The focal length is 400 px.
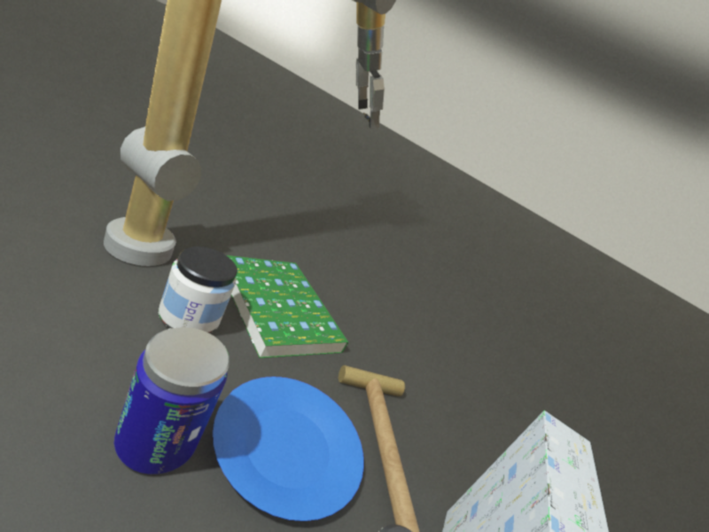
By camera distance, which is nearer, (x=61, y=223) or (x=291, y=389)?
(x=291, y=389)

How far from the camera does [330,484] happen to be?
47.1 centimetres

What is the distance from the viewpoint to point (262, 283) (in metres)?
0.729

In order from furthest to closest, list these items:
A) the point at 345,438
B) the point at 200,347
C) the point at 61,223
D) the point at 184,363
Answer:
the point at 61,223 → the point at 345,438 → the point at 200,347 → the point at 184,363

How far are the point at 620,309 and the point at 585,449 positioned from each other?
2045 mm

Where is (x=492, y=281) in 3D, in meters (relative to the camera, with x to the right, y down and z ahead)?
(0.508, 0.057, 1.478)

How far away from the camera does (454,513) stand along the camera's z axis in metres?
0.500

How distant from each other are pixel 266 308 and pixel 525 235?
2424 mm

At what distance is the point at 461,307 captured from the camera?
113.5 cm

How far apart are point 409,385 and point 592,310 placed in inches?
57.30

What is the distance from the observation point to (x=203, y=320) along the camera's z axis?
1.851ft

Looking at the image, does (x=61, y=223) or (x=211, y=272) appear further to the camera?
(x=61, y=223)

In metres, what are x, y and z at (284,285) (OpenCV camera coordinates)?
(-0.133, 0.036, 0.756)

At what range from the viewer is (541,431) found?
1.377 feet

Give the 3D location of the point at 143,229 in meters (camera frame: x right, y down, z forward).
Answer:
(-0.338, -0.059, 0.641)

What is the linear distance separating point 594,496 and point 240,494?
0.343m

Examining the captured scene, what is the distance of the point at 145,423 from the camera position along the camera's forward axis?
364 mm

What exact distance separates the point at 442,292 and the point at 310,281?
18.22 inches

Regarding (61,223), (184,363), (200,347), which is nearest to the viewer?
(184,363)

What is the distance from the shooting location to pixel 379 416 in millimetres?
585

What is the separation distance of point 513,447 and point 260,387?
1.055ft

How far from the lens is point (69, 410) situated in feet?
1.367

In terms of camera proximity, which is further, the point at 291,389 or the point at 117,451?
the point at 291,389
